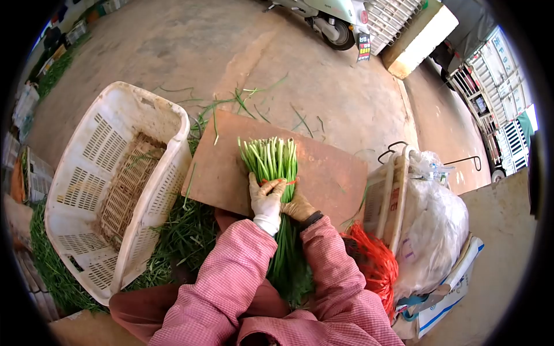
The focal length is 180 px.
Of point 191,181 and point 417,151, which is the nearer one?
point 191,181

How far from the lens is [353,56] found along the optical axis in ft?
4.456

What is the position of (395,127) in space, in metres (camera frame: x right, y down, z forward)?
(1.050, -0.406, 1.196)

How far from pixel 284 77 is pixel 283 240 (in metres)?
1.046

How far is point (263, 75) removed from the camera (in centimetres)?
102.5

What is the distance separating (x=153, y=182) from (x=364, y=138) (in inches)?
46.52

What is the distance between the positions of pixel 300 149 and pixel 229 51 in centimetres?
101.0

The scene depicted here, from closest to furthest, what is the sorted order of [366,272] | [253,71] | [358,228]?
[366,272], [358,228], [253,71]

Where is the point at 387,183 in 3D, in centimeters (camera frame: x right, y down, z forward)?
(43.4, 3.3, 56.3)

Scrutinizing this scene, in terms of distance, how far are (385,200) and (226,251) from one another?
1.814 feet

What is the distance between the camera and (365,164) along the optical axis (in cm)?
61.5

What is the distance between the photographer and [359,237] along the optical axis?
1.577ft

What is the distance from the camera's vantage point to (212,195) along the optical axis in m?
0.469

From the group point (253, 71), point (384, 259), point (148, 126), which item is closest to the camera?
point (384, 259)

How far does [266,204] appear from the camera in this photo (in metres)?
0.347

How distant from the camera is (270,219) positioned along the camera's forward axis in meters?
0.330

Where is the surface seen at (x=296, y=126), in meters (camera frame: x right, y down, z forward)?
(0.137, -0.268, 0.951)

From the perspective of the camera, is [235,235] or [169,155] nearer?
[235,235]

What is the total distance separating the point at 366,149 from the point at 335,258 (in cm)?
92.4

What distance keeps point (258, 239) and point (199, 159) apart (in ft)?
1.007

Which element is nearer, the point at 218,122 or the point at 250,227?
the point at 250,227

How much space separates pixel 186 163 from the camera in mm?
601

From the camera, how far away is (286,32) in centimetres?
122.5
